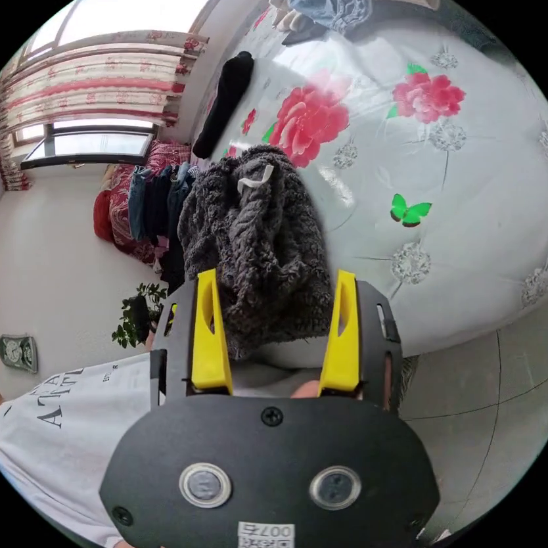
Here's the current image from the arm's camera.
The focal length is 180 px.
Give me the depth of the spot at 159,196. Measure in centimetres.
Its depth is about 70.9 centimetres.

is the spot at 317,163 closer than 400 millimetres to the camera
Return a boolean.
true

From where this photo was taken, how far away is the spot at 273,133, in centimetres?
It's roughly 30.1 centimetres from the lens.

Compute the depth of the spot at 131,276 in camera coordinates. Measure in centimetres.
128.2 centimetres.

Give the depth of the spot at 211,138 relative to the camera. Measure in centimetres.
65.2 centimetres, roughly.

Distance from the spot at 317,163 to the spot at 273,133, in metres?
Best guess: 0.169 metres.

